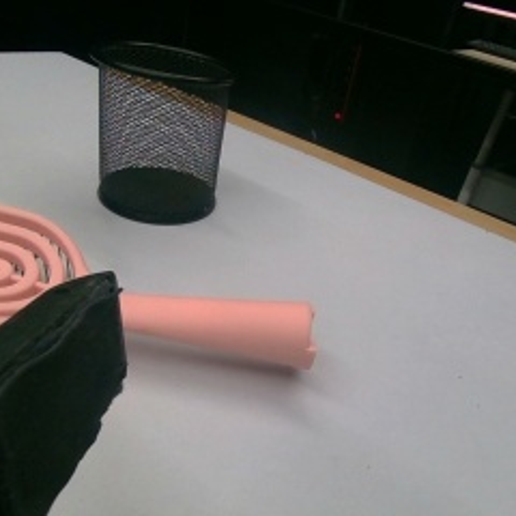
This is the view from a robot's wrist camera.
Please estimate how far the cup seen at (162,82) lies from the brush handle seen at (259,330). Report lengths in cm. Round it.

16cm

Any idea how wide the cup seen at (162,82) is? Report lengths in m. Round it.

0.08m

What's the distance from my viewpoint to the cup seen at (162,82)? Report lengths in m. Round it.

0.27m

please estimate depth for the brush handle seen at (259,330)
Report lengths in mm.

201mm

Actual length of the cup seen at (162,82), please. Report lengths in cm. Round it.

13cm

